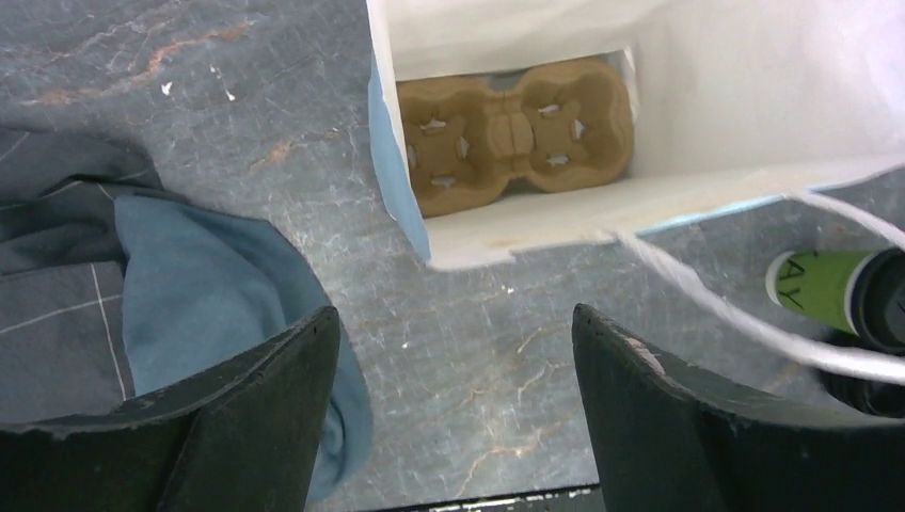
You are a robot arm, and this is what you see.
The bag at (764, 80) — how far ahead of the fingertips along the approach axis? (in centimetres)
I'd say 15.5 cm.

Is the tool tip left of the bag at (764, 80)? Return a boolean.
True

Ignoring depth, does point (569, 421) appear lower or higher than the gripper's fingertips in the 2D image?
Point (569, 421) is lower in the 2D image.

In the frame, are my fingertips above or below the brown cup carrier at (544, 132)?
The fingertips appear below the brown cup carrier at (544, 132) in the frame.

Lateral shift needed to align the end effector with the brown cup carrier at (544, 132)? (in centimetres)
Probably 8.1 cm right.

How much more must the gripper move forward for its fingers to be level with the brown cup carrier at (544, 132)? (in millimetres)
The brown cup carrier at (544, 132): 276 mm.

